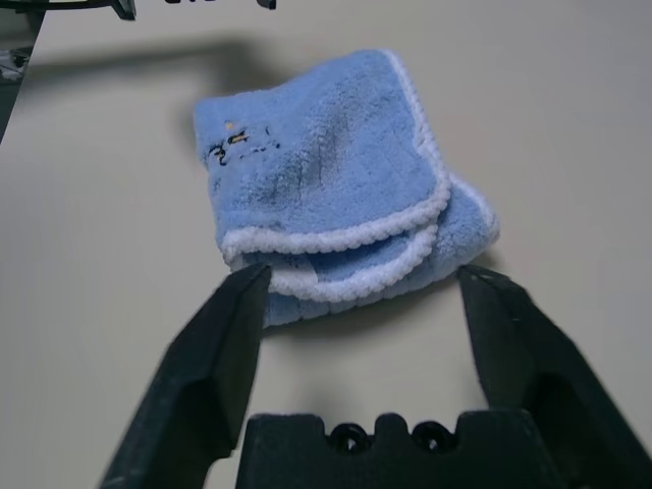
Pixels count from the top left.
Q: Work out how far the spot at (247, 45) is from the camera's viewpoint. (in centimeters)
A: 37.0
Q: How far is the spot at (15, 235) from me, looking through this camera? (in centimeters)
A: 21.3
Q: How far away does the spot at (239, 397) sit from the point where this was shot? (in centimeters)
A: 8.7
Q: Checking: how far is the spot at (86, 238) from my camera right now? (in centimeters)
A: 21.4
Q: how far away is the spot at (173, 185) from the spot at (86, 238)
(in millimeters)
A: 57
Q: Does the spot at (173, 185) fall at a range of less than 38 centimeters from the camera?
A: Yes
